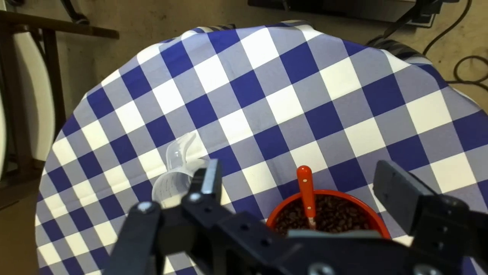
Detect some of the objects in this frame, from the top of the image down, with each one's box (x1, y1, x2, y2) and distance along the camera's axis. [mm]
1. black cable: [422, 0, 488, 92], 976 mm
2. wooden chair: [0, 11, 119, 210], 910 mm
3. blue checkered tablecloth: [35, 21, 488, 275], 409 mm
4. clear plastic measuring cup: [152, 133, 206, 208], 427 mm
5. orange spoon: [297, 165, 316, 230], 328 mm
6. red bowl: [266, 189, 391, 239], 347 mm

